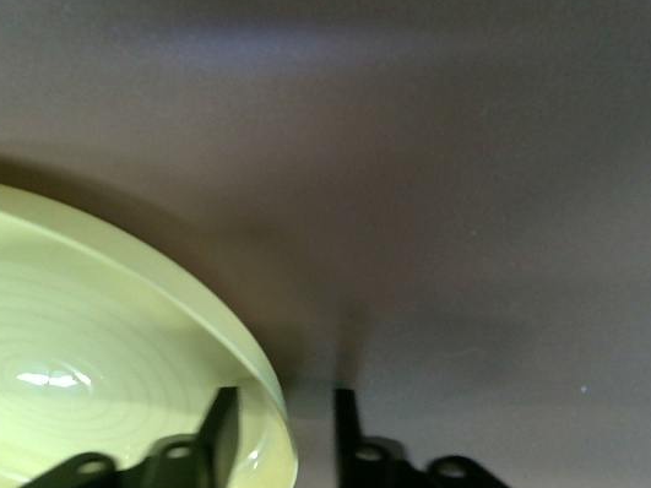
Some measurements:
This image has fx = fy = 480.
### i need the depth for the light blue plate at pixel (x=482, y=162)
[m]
Not in view

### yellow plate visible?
Yes

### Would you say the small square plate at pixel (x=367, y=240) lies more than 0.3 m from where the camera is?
Small square plate not found

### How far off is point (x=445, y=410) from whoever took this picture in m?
0.160 m

